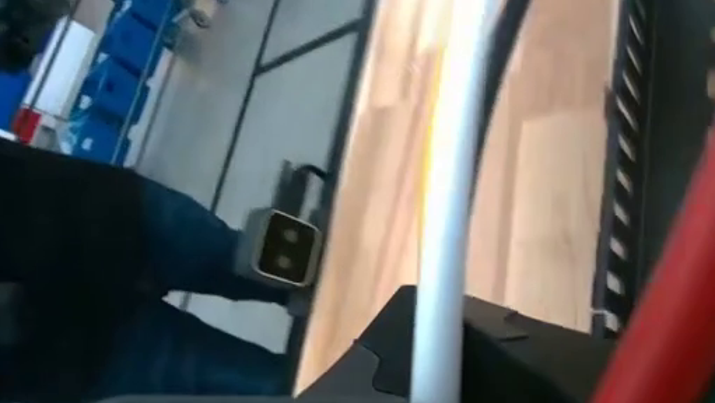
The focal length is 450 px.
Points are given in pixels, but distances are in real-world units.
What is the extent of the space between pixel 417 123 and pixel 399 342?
24.3cm

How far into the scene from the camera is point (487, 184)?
0.247 meters

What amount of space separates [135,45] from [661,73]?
127.32 inches

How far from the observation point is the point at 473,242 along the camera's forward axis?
0.787ft

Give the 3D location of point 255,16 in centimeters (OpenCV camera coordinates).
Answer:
(-58.7, -106.8, 268.0)

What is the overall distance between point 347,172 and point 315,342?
0.402 feet

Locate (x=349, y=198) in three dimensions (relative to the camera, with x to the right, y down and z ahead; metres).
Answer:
(-0.006, -0.002, 0.324)

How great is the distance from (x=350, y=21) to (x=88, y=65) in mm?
1850

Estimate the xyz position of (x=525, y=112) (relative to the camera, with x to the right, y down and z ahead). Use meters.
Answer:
(0.092, -0.049, 0.247)

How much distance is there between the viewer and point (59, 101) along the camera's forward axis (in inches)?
107.59

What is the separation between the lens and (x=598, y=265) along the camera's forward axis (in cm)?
18.4

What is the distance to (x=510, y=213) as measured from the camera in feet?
0.758

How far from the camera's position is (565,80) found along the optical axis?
0.775 ft

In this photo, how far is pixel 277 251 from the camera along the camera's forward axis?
293 mm

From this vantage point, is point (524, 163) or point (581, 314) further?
point (524, 163)

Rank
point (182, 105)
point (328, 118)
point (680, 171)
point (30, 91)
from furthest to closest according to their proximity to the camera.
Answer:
1. point (182, 105)
2. point (30, 91)
3. point (328, 118)
4. point (680, 171)

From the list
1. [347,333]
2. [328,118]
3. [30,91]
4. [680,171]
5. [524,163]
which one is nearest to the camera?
[680,171]

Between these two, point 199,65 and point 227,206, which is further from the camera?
point 199,65

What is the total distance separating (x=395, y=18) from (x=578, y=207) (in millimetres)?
225

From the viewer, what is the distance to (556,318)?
0.196 m

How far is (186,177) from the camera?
8.331ft

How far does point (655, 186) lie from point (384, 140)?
0.574 feet
